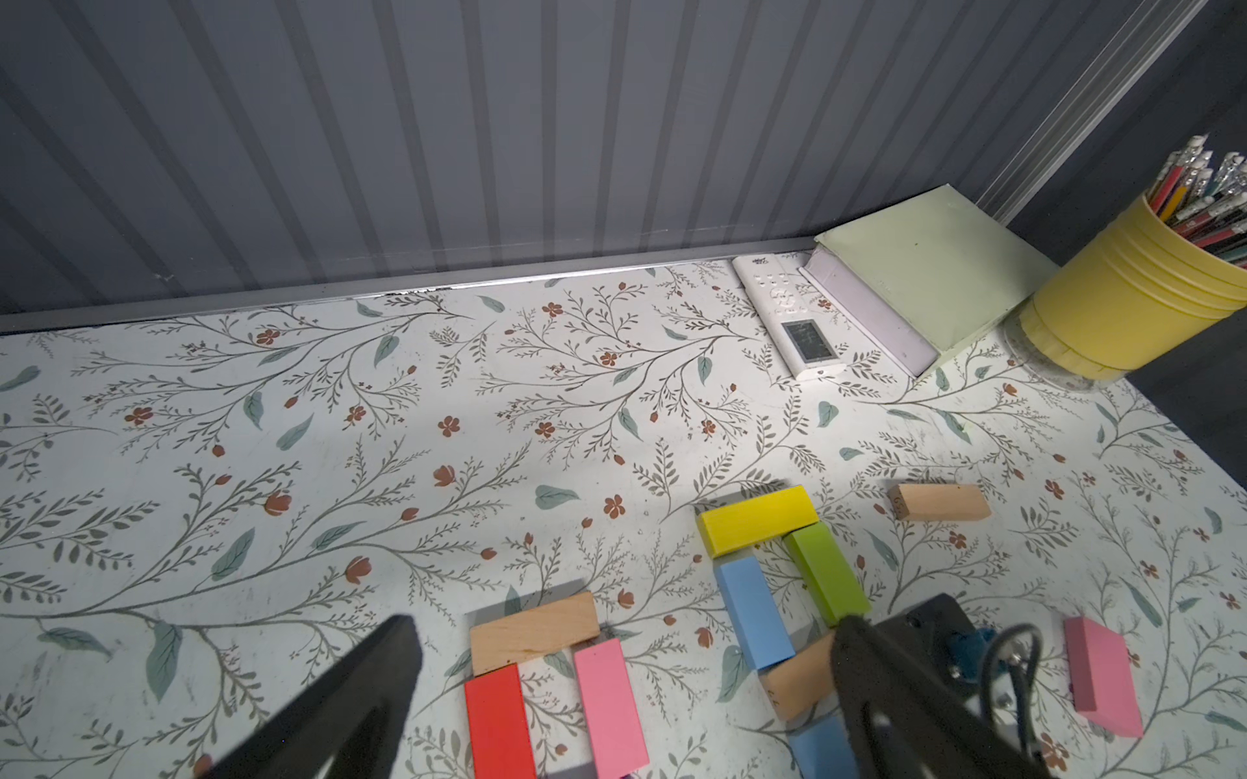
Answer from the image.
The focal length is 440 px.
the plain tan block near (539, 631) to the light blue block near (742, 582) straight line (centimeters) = 14
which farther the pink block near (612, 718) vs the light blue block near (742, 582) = light blue block
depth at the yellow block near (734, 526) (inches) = 13
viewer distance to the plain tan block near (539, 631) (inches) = 10
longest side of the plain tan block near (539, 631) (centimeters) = 7
